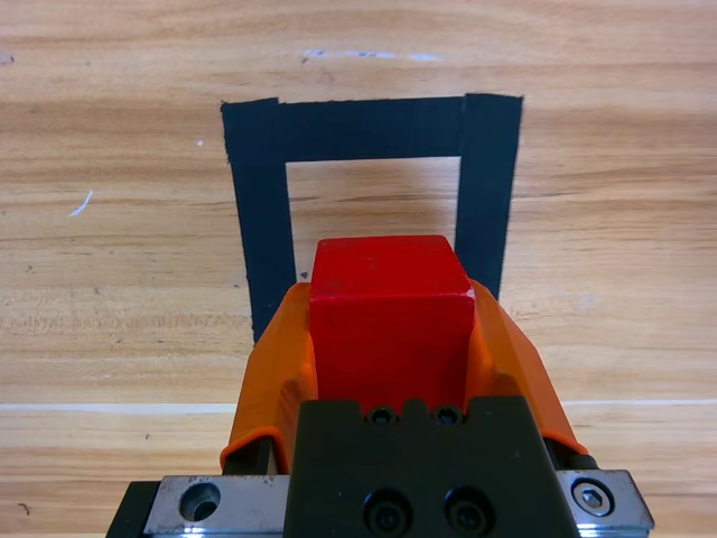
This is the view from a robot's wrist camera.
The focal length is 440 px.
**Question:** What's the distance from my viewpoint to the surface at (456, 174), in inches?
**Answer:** Roughly 6.2 in

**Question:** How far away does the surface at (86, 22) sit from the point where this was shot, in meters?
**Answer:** Roughly 0.141 m

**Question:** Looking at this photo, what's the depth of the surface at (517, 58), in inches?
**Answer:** Roughly 5.6 in

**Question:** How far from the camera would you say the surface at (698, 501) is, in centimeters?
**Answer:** Roughly 22.4 cm

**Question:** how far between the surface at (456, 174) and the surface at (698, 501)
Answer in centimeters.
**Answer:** Roughly 21.7 cm

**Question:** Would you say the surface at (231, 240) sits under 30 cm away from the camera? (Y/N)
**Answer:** Y

